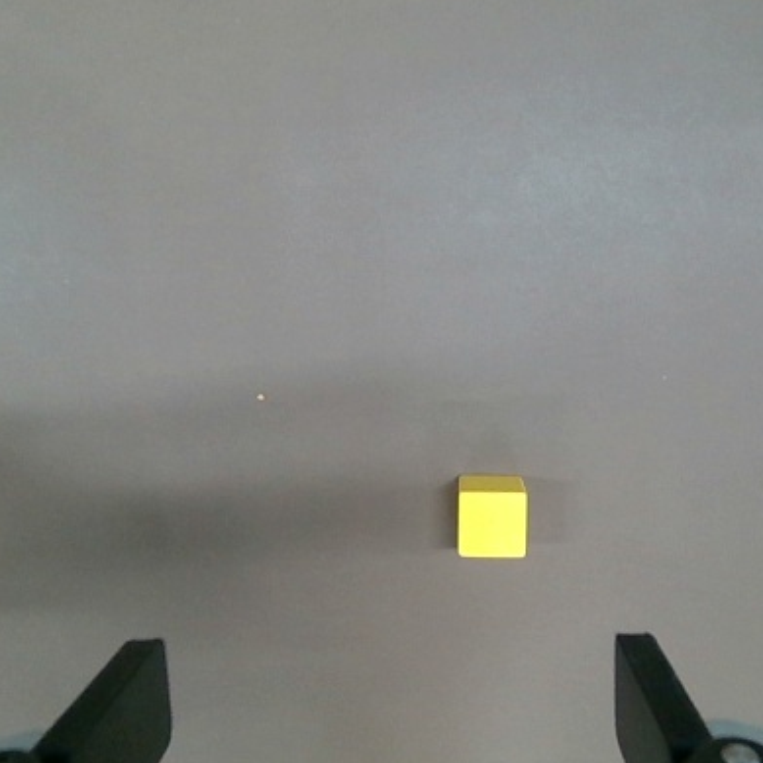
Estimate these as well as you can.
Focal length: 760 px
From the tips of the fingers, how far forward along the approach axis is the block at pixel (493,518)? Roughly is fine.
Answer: 15 inches
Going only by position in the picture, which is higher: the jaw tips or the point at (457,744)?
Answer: the jaw tips
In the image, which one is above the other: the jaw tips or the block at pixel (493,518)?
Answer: the block at pixel (493,518)
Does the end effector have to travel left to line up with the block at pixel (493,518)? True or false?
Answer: false
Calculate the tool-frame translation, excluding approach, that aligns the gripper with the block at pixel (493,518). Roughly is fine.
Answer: right by 2 inches; down by 3 inches
